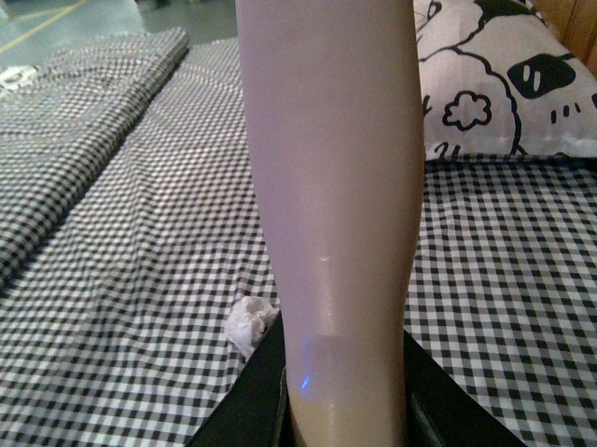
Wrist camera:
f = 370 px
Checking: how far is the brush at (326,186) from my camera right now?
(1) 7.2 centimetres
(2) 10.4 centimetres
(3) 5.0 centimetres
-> 1
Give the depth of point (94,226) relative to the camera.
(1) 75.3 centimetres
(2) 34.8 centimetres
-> 1
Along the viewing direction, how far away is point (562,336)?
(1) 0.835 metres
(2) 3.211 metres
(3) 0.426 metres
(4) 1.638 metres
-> 3
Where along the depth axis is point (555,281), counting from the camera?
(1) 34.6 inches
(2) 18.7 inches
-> 2
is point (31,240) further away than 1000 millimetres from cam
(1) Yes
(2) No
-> 2
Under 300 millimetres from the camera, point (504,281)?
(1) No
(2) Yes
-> 1
